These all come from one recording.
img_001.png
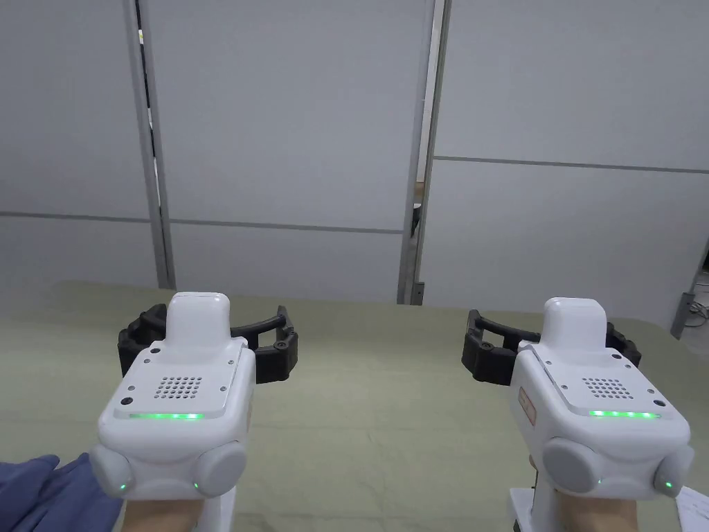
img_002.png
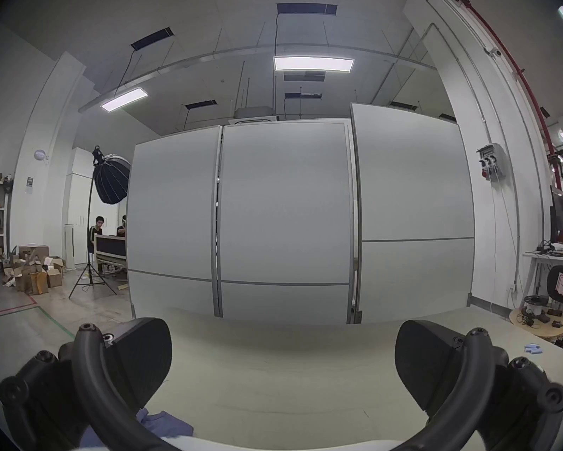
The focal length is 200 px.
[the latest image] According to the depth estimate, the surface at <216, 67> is fourteen feet from the camera.
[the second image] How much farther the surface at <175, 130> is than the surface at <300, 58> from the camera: eighteen feet.
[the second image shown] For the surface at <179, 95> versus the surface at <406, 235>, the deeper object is the surface at <179, 95>.
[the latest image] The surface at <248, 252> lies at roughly five feet from the camera.
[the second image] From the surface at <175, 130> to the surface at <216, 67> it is fifteen feet.
